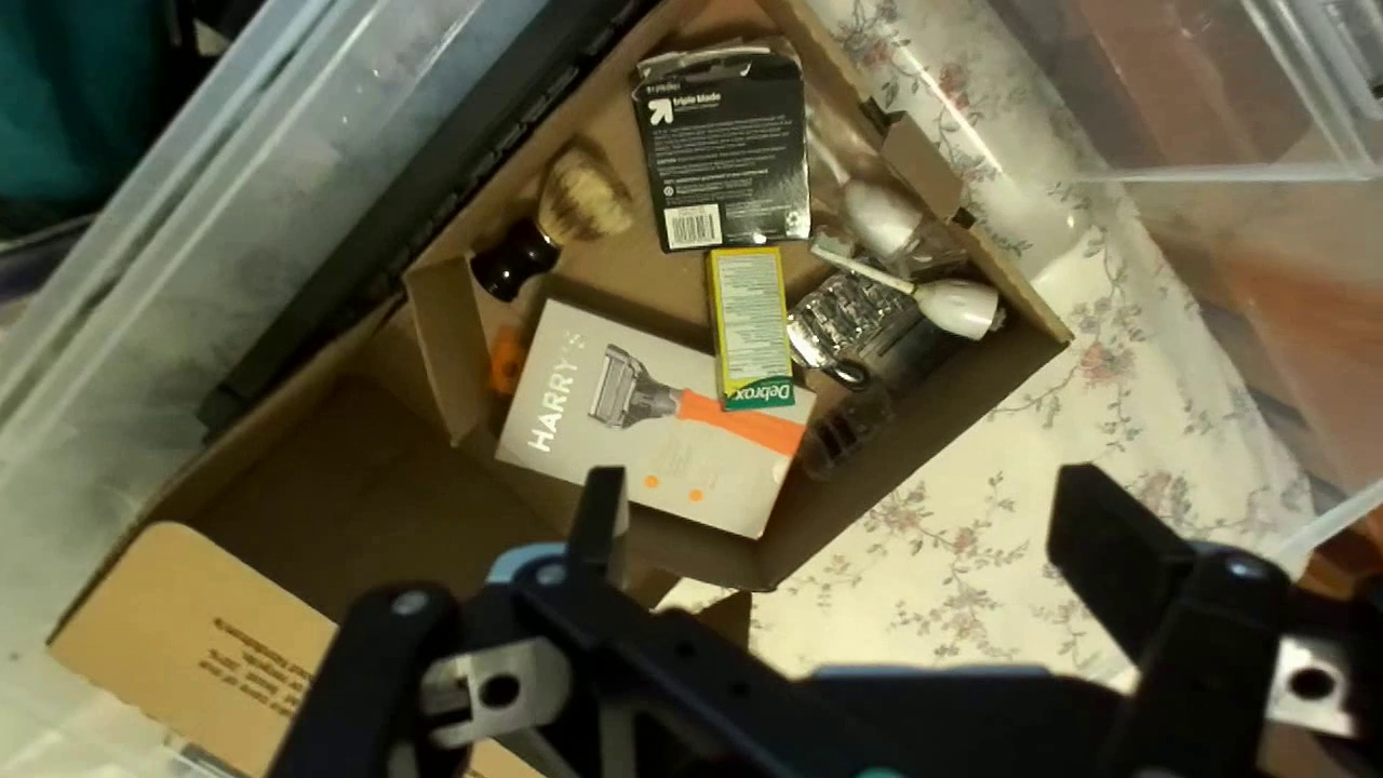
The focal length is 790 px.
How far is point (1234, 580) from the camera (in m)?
0.112
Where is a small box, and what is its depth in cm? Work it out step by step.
Location: (754, 323)
Edge pixels: (744, 248), (757, 410)
Apparent span = √((757 − 744)² + (410 − 248)²) = 163 px
True span ≈ 10.3 cm
Depth = focal length × true span / apparent span = 790 × 10.3 / 163 = 49.9 cm
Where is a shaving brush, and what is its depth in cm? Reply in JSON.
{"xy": [572, 205], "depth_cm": 47.6}
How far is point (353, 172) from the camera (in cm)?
33.2
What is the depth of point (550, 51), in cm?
36.1
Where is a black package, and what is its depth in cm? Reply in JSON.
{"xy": [724, 151], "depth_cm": 47.6}
